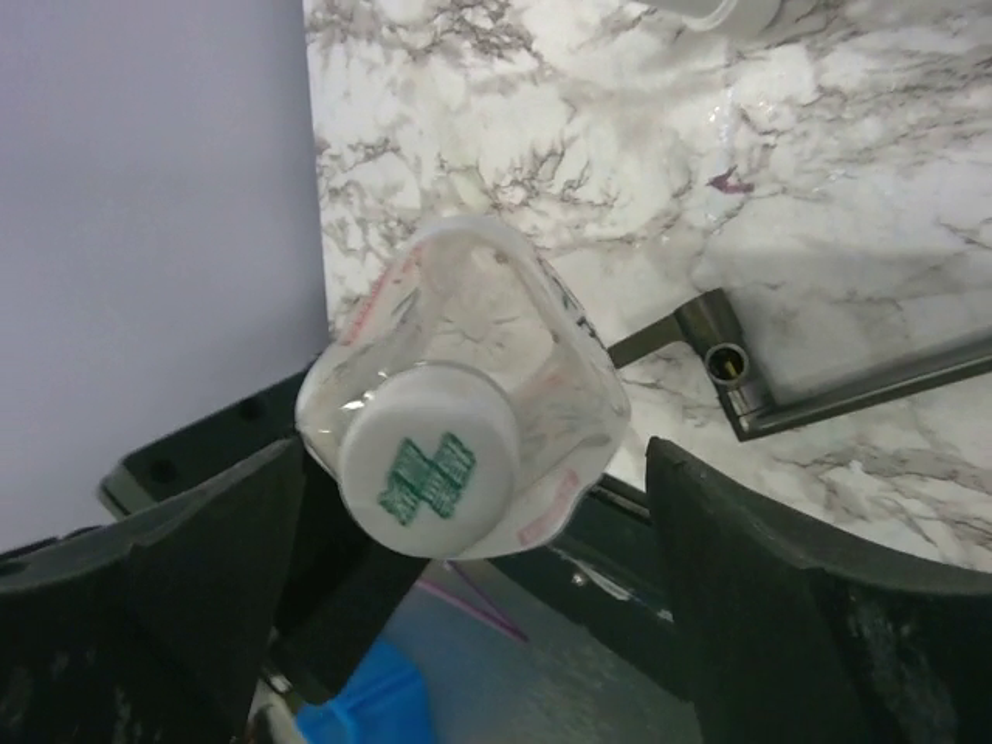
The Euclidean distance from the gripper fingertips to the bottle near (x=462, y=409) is 5 cm.
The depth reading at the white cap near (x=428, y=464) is 10 cm.
